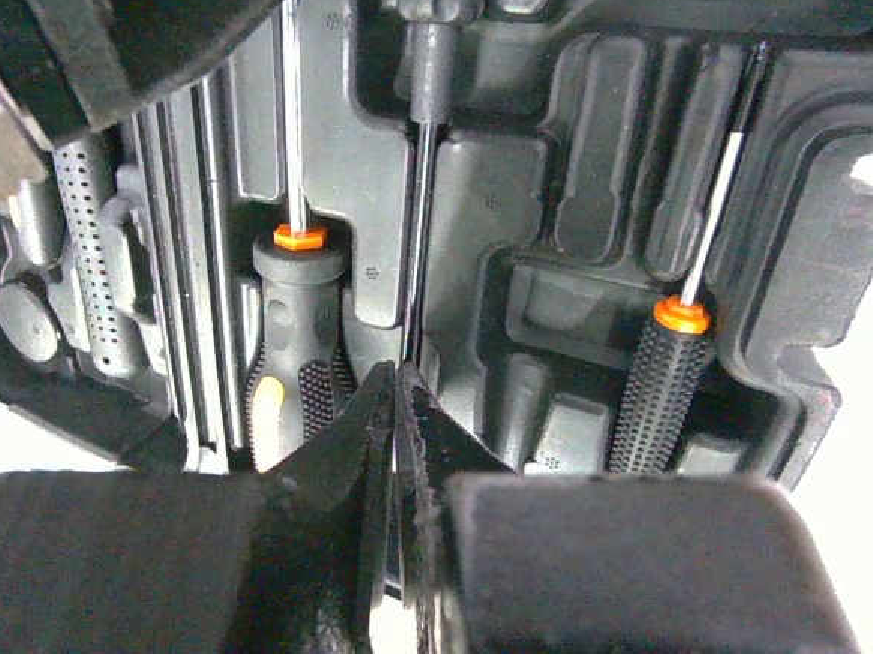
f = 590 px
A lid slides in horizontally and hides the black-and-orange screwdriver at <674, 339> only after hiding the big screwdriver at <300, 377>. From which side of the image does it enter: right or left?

left

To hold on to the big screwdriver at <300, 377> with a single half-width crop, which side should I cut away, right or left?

right

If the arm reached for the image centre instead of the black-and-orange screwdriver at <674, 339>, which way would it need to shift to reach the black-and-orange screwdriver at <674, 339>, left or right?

right

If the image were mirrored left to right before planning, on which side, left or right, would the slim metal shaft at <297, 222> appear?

right

